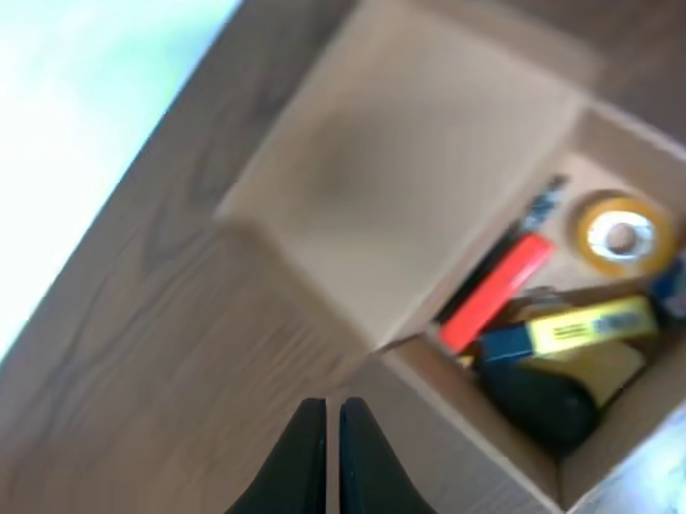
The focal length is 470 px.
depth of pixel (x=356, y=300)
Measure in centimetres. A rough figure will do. 31 cm
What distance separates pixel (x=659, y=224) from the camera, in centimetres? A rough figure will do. 31 cm
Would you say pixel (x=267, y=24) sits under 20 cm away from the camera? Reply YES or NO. NO
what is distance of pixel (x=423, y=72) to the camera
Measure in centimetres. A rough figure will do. 30 cm
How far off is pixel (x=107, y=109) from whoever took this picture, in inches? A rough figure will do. 19 in
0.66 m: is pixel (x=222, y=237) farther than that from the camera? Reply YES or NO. NO
